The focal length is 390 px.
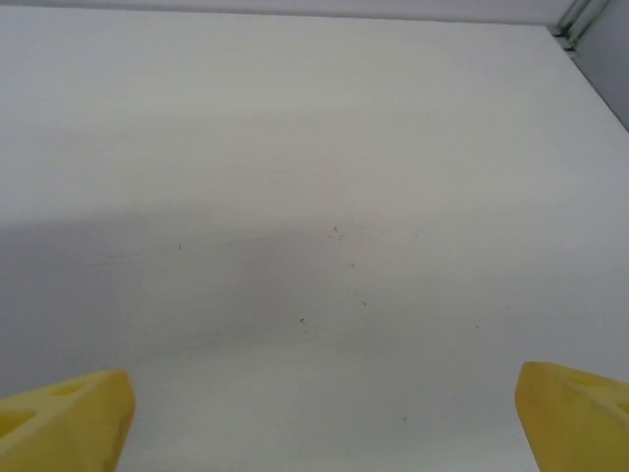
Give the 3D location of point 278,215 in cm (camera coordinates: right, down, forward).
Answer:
(-2.7, -1.5, 27.9)

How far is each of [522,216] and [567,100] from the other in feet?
0.617

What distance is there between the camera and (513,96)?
0.399 metres

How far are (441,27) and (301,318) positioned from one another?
384mm

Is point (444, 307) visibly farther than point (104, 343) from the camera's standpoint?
Yes

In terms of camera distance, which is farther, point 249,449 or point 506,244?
point 506,244

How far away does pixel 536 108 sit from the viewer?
1.295ft

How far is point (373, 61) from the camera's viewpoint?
0.386 m

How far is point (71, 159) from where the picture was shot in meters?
0.273

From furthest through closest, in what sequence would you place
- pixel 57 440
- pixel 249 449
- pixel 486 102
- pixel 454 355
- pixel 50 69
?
pixel 486 102 > pixel 50 69 > pixel 454 355 > pixel 249 449 > pixel 57 440

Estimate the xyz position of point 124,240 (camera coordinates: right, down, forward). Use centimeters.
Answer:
(-12.6, 0.3, 25.0)

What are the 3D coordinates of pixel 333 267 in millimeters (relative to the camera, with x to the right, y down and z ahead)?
(12, 22, 267)

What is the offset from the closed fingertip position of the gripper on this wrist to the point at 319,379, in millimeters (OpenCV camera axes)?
(1, 50, 135)

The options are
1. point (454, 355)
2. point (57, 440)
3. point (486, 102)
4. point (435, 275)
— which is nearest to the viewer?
point (57, 440)

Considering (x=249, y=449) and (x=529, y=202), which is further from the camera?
(x=529, y=202)

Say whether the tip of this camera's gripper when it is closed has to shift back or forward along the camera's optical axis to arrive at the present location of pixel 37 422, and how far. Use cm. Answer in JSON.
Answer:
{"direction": "back", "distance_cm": 2.6}

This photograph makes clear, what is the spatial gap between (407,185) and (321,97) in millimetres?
114

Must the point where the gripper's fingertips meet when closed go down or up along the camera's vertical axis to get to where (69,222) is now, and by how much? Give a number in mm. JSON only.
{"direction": "up", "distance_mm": 44}

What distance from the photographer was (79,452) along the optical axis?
0.248 ft

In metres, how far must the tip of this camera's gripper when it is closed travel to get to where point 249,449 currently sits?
0.141

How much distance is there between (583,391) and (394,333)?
17.9 cm

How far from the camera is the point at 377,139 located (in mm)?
334

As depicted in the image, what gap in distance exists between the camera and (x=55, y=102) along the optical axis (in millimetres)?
296

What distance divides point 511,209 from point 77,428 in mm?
330

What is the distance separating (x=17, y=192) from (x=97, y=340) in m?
0.122

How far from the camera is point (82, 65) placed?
32.0cm

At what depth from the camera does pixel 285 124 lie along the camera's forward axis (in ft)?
1.064
